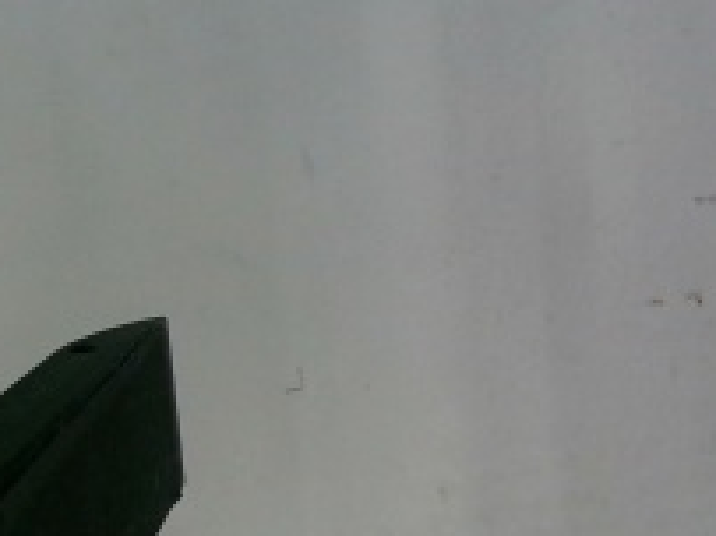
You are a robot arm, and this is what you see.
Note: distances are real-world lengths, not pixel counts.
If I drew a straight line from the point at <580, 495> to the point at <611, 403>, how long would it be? 2.9 cm
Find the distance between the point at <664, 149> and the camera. 20.5 cm
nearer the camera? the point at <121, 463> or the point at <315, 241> The point at <121, 463>
